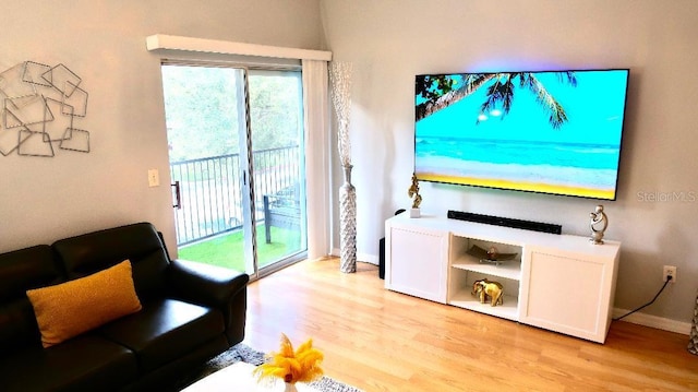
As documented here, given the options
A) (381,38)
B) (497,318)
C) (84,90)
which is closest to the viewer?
(84,90)

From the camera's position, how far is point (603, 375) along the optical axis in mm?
2764

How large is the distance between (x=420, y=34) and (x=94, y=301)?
10.0 ft

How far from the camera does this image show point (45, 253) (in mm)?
2619

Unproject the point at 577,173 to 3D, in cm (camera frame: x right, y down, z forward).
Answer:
(158, -16, 329)

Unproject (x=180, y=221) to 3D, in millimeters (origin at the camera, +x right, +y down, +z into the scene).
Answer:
(-1721, 256, 4867)

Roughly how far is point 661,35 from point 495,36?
1060 millimetres

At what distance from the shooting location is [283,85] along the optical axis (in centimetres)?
433

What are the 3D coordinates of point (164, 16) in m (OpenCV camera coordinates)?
(-1.26, -1.22, 3.25)

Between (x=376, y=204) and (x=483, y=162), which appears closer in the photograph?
(x=483, y=162)

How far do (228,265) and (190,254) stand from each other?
502 mm

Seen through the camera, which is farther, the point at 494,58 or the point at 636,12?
the point at 494,58

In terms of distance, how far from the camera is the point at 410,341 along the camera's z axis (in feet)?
10.4

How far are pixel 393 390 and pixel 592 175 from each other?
1.96 m

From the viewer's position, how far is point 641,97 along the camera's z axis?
3113mm

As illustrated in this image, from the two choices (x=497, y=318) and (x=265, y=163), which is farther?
(x=265, y=163)

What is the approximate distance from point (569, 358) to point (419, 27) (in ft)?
8.87

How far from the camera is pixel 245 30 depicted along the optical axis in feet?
12.6

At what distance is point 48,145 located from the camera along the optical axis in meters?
2.77

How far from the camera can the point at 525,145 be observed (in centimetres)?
348

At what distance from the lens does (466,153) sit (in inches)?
148

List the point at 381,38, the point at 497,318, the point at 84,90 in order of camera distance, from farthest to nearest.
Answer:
1. the point at 381,38
2. the point at 497,318
3. the point at 84,90

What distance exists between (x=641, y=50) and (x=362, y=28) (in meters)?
2.19
